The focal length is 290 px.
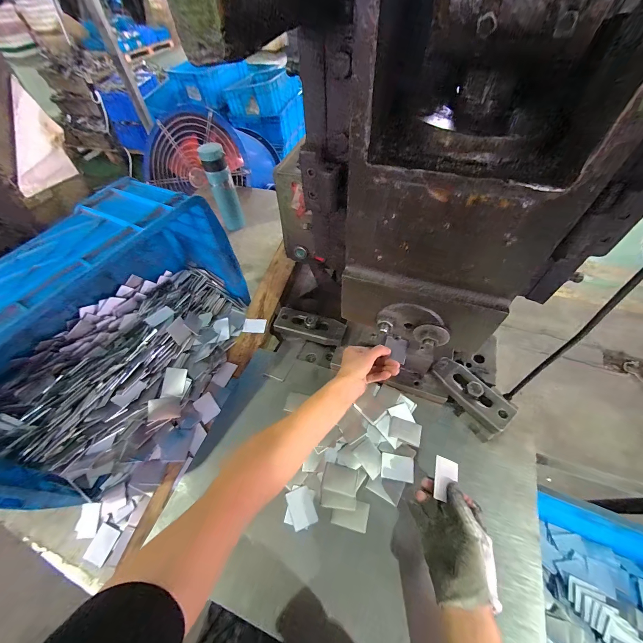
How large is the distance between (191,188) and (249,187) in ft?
0.866

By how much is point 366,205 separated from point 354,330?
341 millimetres

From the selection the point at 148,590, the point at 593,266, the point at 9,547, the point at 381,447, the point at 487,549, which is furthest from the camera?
the point at 593,266

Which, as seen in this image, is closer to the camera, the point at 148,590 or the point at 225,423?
the point at 148,590

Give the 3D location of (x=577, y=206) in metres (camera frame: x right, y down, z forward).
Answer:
(0.170, -0.076, 0.190)

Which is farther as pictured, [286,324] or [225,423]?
[286,324]

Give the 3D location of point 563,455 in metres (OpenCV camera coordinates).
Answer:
(0.999, 0.555, 1.179)

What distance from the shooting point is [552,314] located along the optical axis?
5.045ft

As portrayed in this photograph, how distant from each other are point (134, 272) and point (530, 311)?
1872 millimetres

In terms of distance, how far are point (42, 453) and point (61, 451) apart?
0.068 feet

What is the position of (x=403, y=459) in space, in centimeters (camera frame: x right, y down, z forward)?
(12.5, 21.1, 43.6)

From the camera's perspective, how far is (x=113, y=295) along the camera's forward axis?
53.4 cm

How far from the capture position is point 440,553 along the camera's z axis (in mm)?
332

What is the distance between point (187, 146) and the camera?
107.3 cm

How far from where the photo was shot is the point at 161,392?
1.635 ft

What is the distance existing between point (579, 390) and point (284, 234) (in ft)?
4.662

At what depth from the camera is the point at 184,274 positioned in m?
0.617

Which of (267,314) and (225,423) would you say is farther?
(267,314)

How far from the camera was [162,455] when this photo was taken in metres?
0.468

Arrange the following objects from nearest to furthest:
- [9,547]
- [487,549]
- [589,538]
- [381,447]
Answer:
[487,549] < [381,447] < [589,538] < [9,547]

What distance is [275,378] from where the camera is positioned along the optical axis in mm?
525

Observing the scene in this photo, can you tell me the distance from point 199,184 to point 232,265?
77.1cm

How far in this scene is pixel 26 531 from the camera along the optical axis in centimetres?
45.9
